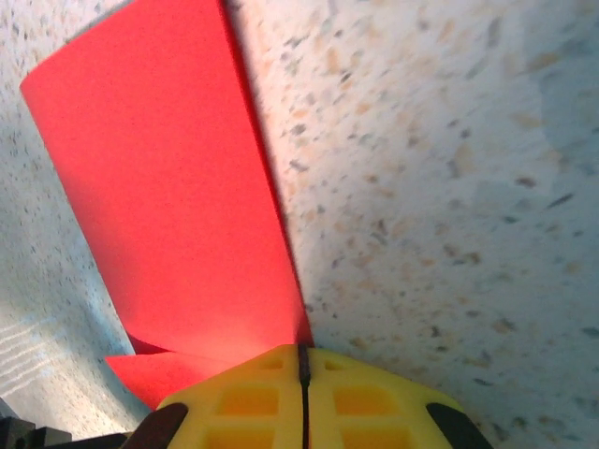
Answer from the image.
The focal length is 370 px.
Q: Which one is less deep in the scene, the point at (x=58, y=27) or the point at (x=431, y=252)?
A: The point at (x=431, y=252)
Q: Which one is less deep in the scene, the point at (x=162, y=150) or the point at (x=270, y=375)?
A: The point at (x=270, y=375)
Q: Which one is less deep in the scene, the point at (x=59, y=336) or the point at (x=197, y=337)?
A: The point at (x=197, y=337)
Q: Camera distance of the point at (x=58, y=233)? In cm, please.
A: 17.5 cm
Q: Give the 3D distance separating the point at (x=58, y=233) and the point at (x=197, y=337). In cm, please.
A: 10.5 cm
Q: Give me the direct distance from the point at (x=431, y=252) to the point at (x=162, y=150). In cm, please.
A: 7.5 cm
